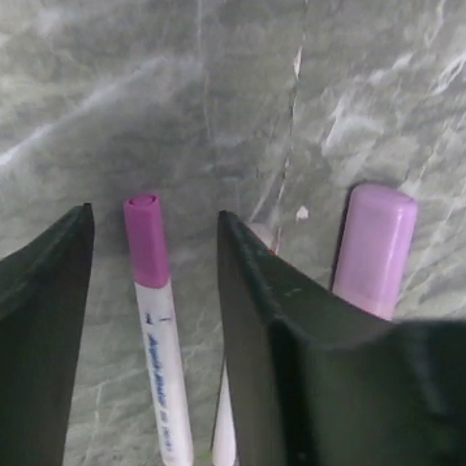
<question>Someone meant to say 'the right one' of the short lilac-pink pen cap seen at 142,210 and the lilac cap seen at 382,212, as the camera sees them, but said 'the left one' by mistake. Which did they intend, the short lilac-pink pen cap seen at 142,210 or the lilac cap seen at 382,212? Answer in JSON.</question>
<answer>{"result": "the lilac cap"}</answer>
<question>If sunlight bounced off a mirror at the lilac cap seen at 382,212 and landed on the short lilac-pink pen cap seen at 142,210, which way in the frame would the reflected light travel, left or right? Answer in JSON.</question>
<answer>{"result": "left"}</answer>
